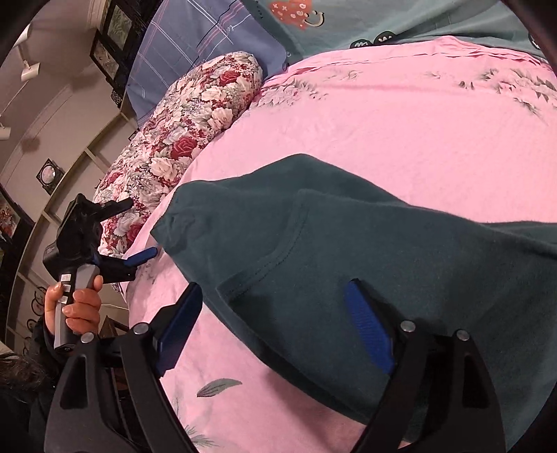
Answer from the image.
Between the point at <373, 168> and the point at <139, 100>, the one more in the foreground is the point at <373, 168>.
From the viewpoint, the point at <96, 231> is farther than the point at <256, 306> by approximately 3 inches.
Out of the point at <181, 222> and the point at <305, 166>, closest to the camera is the point at <305, 166>.
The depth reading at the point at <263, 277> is 6 inches.
